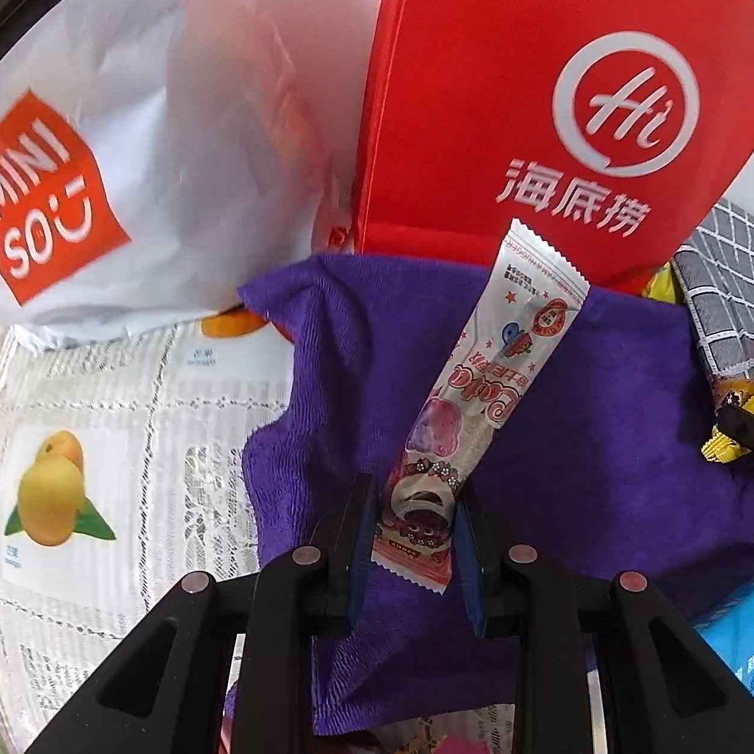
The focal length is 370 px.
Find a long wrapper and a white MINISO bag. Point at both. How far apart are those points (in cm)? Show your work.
Long wrapper: at (533, 298), depth ≈ 9.5 cm
White MINISO bag: at (140, 160), depth ≈ 8.2 cm
Gap across the image ≈ 13.7 cm
Depth gap = 9.5 - 8.2 = 1.3 cm
Total distance = √(gap across the image² + depth gap²) = √(13.7² + 1.3²) = 13.8 cm
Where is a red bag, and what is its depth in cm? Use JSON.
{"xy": [593, 108], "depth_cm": 11.4}
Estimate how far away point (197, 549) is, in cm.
13.2
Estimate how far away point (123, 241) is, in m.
0.11
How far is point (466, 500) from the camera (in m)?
0.10
